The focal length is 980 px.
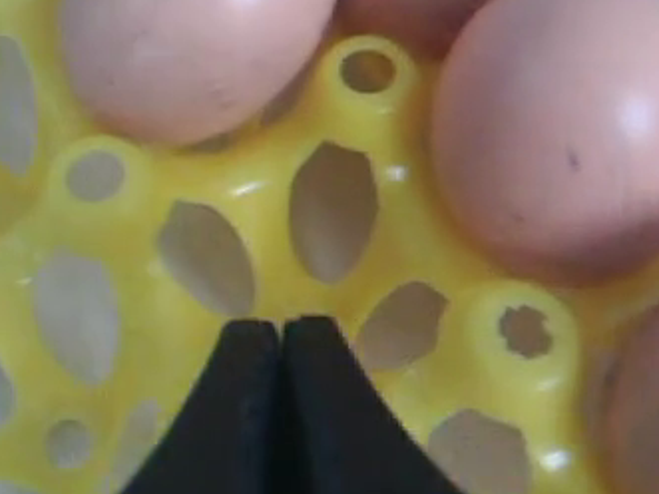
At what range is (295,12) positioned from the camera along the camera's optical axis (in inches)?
5.84

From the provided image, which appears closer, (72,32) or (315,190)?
(72,32)

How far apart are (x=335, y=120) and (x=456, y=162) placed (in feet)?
0.070

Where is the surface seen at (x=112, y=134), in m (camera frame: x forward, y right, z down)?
(0.155, -0.035, -0.018)

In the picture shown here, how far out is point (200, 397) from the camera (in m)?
0.098

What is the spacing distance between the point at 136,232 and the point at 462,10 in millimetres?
65

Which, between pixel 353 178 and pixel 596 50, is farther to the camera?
pixel 353 178

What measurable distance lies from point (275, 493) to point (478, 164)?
61 millimetres

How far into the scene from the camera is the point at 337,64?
15.7 centimetres

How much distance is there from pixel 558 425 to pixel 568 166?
3.5 centimetres

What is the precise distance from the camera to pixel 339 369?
0.103m

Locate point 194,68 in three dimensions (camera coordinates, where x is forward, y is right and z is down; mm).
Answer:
(145, -20, -27)

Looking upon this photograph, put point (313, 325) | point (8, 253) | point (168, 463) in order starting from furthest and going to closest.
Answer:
1. point (8, 253)
2. point (313, 325)
3. point (168, 463)

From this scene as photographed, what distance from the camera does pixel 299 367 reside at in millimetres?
104

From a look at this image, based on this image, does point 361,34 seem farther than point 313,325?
Yes

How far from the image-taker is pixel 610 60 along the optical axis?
0.442ft

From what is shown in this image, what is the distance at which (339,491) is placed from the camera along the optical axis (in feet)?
0.271

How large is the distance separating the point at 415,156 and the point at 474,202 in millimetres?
14

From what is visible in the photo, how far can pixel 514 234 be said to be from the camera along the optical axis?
0.144m

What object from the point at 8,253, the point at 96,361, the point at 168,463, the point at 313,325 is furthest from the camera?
the point at 96,361

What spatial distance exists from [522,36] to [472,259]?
34mm

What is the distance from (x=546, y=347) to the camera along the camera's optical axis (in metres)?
0.142

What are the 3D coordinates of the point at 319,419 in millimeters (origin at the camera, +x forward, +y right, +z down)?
(94, -1, 16)
